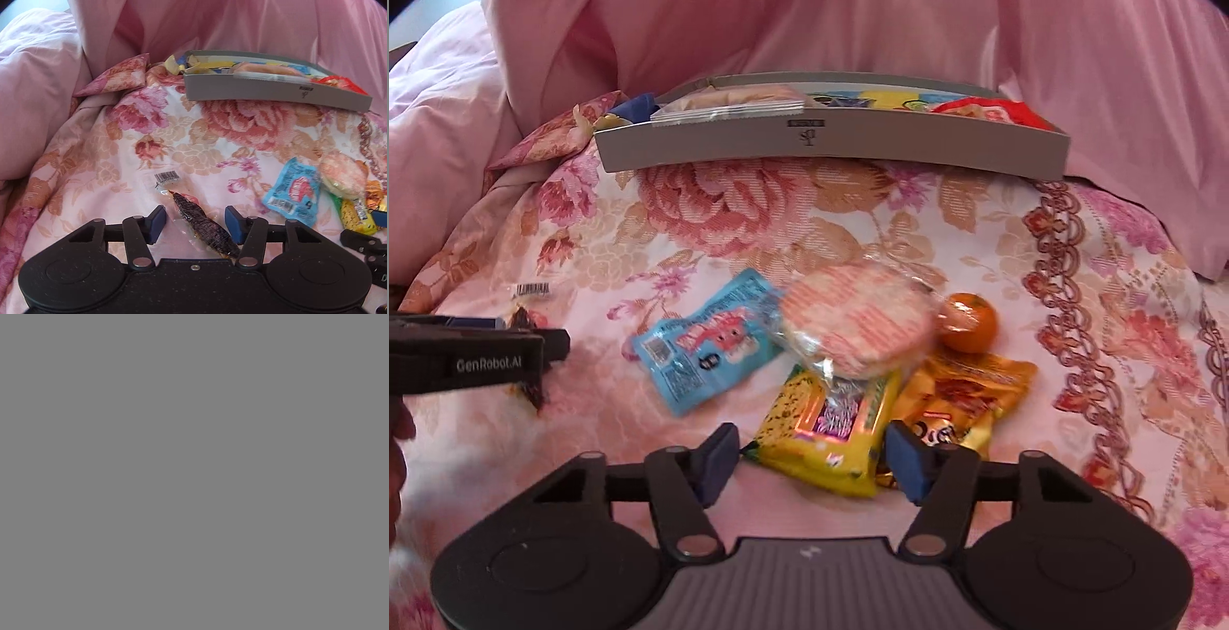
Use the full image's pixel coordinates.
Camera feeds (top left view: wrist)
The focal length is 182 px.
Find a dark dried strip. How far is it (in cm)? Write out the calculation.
Pixel: (205, 227)
Edges: (195, 233), (209, 218)
Size in the image = √((209 − 195)² + (233 − 218)²) = 21 px
Real size ≈ 1.6 cm
Distance from the camera = focal length × real size ÷ size in the image = 182 × 1.6 ÷ 21 = 13.9 cm
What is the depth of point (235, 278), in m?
0.05
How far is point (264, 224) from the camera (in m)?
0.09
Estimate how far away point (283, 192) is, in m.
0.17
